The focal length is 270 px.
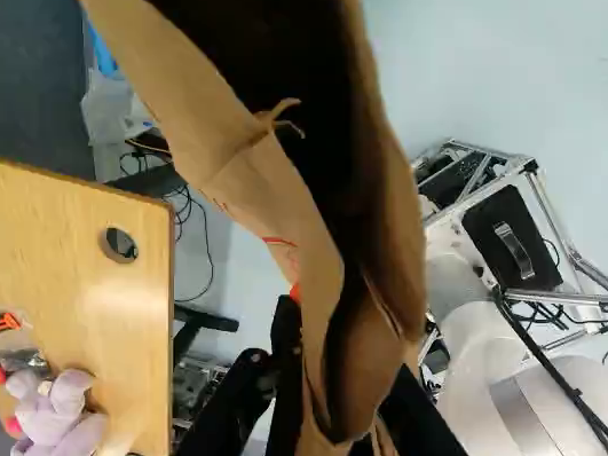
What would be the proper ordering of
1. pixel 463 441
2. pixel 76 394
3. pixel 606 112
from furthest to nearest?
pixel 606 112
pixel 76 394
pixel 463 441

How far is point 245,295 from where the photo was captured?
4.767 feet

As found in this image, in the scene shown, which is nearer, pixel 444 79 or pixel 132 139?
pixel 444 79

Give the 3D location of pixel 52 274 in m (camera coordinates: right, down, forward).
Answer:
(-0.541, 0.101, 0.605)

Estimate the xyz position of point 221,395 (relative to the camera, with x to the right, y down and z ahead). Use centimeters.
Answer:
(-3.2, 6.6, 10.6)

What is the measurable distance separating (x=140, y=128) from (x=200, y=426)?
115.9cm

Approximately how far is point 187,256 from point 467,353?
132.0cm

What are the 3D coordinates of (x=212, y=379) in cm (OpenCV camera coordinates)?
(-51.8, 86.5, 154.1)

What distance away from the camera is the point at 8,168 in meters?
0.52

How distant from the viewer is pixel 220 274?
1.43m

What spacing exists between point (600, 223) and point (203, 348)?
207.1 centimetres

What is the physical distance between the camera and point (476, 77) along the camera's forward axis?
943mm

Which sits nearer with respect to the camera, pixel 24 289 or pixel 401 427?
pixel 401 427

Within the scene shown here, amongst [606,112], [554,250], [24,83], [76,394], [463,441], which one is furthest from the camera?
[606,112]

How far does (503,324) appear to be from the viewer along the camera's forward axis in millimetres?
405

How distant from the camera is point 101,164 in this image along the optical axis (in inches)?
46.14

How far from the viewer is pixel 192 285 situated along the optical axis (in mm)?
1480

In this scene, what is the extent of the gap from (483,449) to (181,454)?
0.38m

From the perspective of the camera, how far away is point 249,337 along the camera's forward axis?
156.0cm

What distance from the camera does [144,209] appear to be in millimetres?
511

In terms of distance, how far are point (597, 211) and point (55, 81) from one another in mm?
2009

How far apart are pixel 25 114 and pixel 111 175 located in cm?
41.8

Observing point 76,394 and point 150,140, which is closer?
point 76,394
